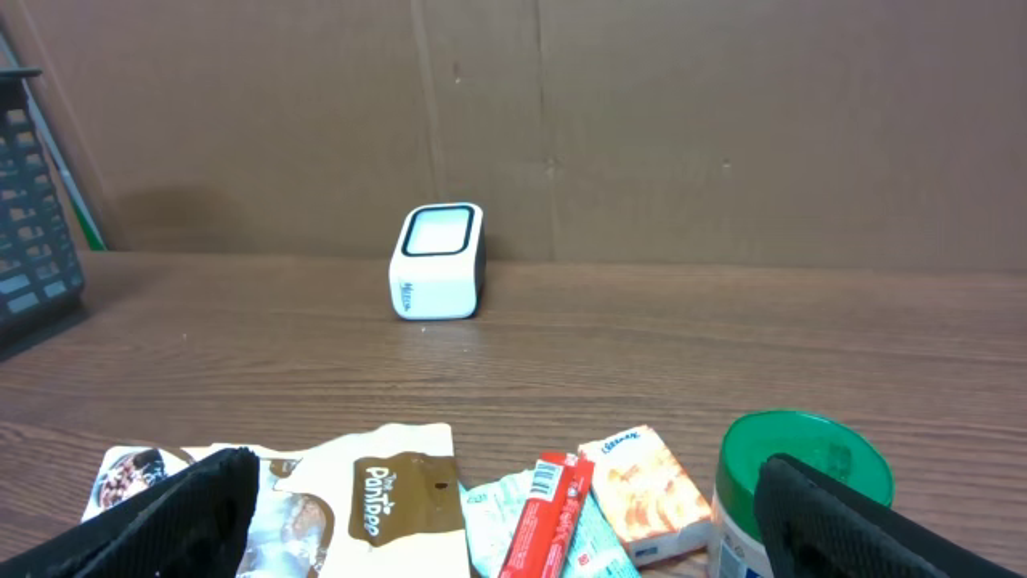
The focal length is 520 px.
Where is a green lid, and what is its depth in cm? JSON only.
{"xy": [799, 434], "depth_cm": 23.1}
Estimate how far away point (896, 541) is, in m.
0.06
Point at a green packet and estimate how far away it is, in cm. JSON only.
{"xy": [493, 503], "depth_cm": 29.4}
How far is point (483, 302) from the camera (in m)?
0.57
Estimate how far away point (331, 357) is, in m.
0.50
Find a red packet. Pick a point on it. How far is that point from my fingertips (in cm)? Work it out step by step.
Where the fingertips would meet: at (508, 478), depth ~ 9.5 cm
Red packet: at (562, 480), depth ~ 29.0 cm
Forward = object depth - fingertip depth = 29.0 - 9.5 = 19.5 cm
Right of the fingertips ~ 3.0 cm
Down from the fingertips ~ 7.3 cm
Straight-line distance = sqrt(forward**2 + right**2 + down**2) = sqrt(19.5**2 + 3.0**2 + 7.3**2) = 21.0 cm
